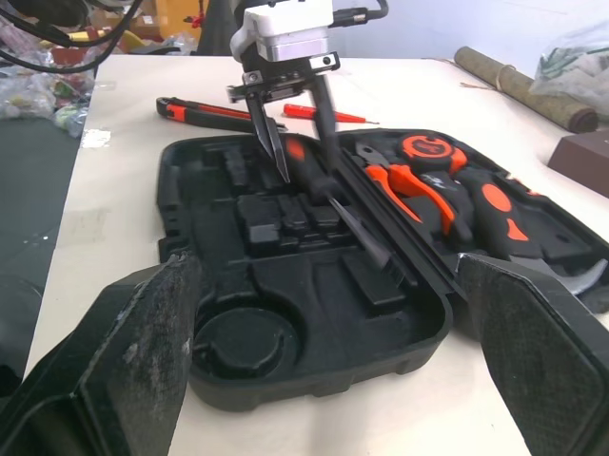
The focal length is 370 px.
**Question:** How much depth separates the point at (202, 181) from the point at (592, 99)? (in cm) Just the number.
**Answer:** 21.0

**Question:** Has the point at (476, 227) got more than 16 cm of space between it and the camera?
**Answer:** yes

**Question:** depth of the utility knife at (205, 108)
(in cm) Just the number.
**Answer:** 43.2

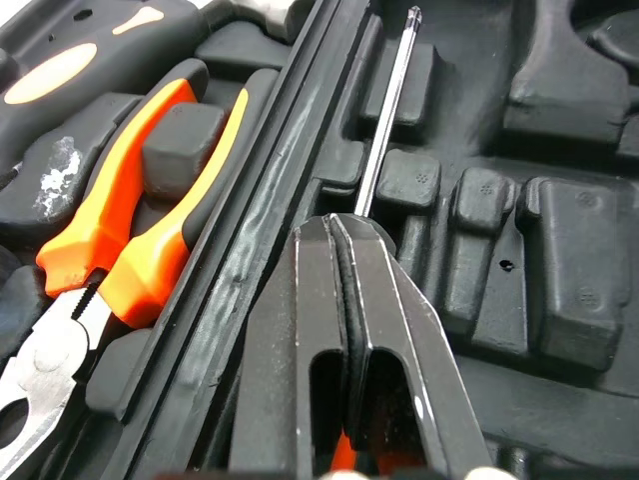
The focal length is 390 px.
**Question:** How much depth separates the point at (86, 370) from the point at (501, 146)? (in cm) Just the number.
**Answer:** 3.1

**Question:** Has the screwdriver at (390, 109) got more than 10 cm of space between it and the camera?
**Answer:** yes

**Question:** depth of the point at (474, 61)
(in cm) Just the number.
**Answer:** 15.3

